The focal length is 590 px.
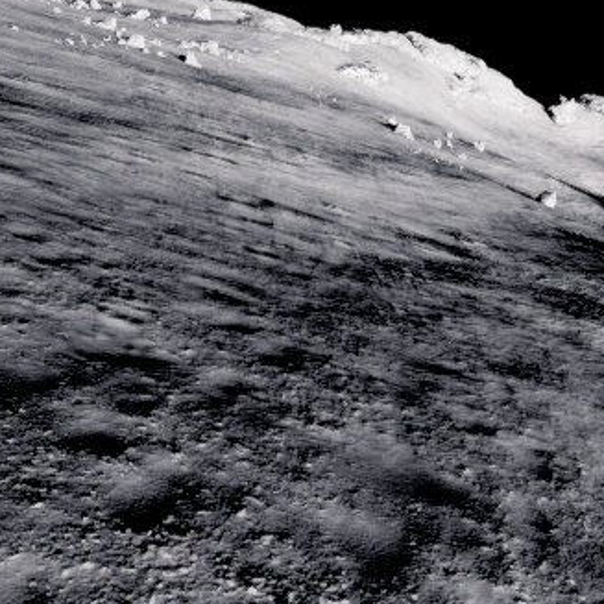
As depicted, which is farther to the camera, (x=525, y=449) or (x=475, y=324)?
(x=475, y=324)

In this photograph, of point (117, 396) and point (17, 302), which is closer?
point (117, 396)

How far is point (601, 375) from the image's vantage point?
14331 mm

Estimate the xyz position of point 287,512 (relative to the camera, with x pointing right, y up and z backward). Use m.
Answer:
(-0.14, -2.01, -5.99)

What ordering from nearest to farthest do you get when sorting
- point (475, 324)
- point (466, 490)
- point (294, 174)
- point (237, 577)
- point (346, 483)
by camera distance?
point (237, 577) < point (346, 483) < point (466, 490) < point (475, 324) < point (294, 174)

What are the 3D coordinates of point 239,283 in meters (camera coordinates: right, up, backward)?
(-1.25, 0.42, -11.88)

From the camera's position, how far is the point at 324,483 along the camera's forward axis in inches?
263

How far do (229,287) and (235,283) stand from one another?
0.32m

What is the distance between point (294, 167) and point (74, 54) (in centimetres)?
2191

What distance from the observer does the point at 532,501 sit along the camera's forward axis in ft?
25.7

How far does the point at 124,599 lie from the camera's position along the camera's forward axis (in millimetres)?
4486

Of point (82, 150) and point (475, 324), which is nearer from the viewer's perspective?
point (475, 324)

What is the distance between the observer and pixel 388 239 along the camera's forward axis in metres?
20.4

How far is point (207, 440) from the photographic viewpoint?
21.9 feet

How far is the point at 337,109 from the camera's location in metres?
65.3

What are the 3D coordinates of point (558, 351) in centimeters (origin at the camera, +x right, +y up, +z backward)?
(644, -119, -1494)

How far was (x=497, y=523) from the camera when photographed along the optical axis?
23.2 feet

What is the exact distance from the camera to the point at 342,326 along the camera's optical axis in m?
11.6

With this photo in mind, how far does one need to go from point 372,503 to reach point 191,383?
2716mm

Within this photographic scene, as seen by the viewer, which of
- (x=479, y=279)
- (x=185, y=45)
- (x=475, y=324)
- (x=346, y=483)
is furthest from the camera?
(x=185, y=45)

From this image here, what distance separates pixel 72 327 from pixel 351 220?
1434cm

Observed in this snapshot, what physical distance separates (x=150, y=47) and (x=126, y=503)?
2623 inches

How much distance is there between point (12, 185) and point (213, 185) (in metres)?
7.53
